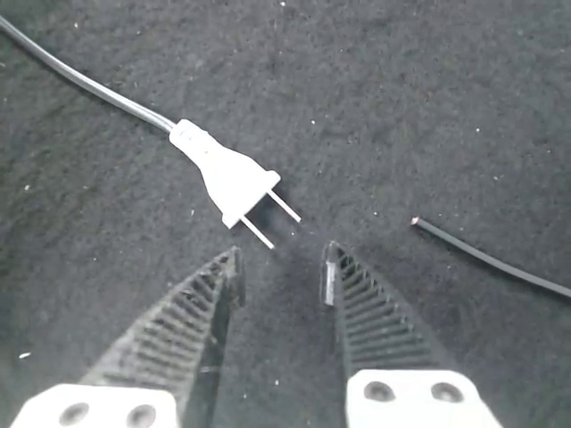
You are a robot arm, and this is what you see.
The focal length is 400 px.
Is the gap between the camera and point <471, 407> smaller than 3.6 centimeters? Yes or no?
No

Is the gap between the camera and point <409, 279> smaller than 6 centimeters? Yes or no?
No

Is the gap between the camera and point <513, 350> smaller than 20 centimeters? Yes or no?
Yes

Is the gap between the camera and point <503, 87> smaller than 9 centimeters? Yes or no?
No

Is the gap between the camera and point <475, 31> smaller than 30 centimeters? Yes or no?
Yes

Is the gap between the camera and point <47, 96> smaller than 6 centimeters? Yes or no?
No

